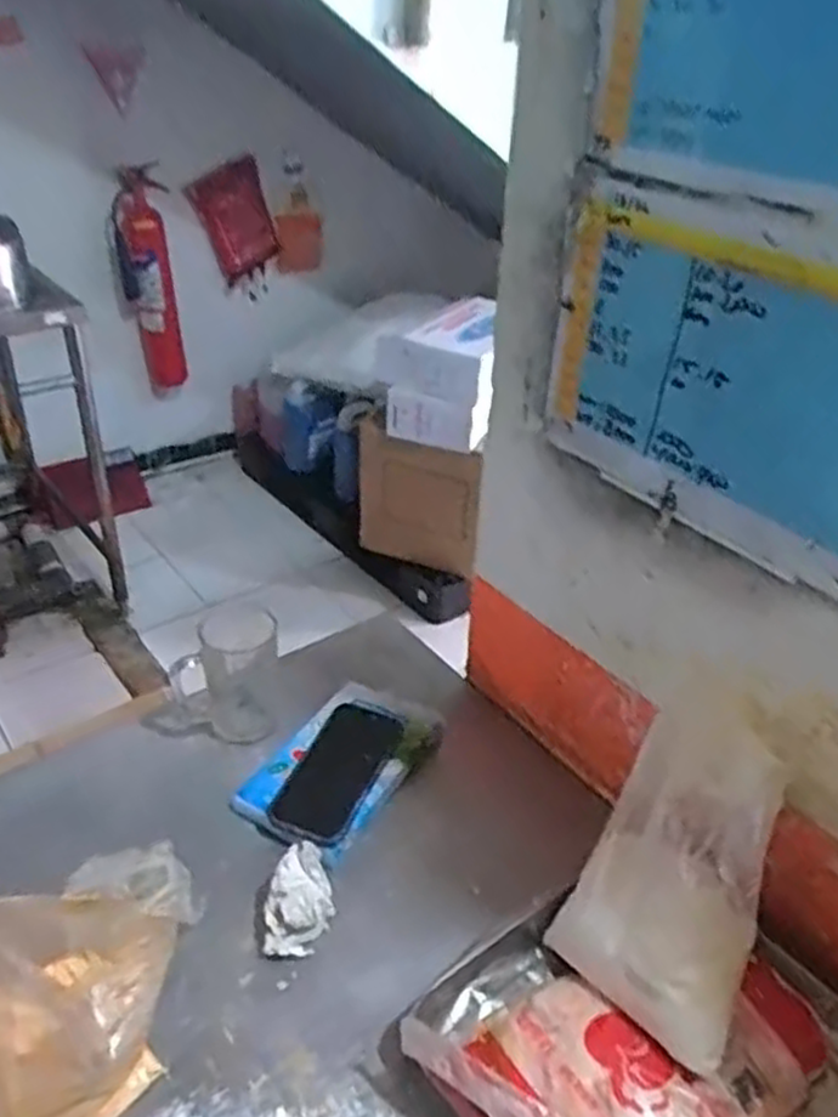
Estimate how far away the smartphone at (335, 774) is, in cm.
82.3
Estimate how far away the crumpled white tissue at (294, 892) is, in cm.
71.2
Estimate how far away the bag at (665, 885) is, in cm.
64.9
